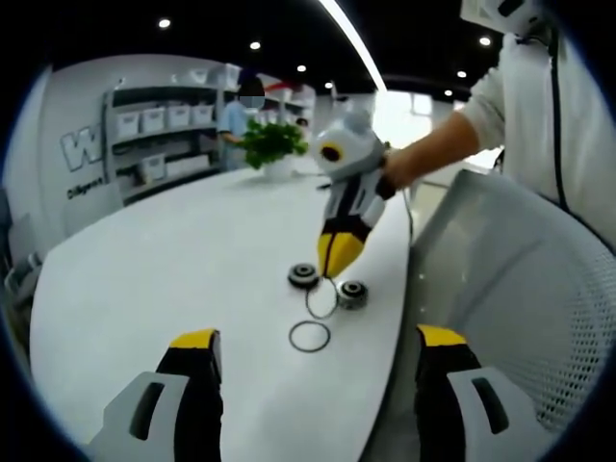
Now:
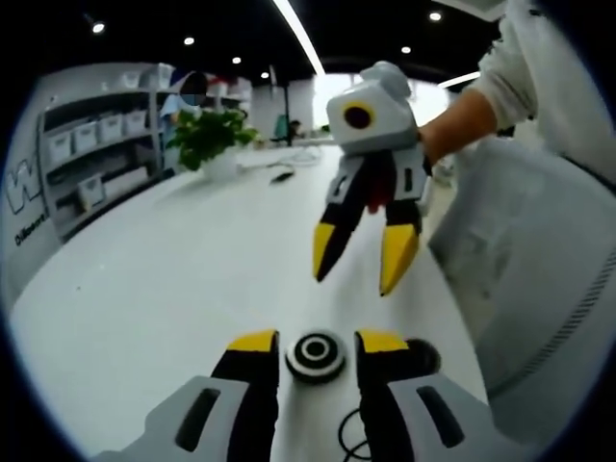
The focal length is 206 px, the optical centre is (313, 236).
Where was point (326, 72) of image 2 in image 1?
[388, 89]
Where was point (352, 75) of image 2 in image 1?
[413, 94]
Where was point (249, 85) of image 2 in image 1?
[313, 93]
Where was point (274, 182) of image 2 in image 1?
[319, 189]
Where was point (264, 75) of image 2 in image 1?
[327, 85]
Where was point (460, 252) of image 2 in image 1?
[428, 252]
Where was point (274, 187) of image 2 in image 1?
[318, 193]
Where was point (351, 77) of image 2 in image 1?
[412, 96]
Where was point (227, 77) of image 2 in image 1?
[292, 83]
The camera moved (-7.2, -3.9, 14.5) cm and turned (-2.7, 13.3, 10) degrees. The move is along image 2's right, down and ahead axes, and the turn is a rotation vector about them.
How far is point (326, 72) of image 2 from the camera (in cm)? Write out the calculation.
Match in image 1: (388, 89)
Lens distortion: too large to triangulate
Depth ≈ 394.0 cm
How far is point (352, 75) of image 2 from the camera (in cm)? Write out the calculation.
Match in image 1: (413, 94)
Lens distortion: too large to triangulate
Depth ≈ 387.7 cm
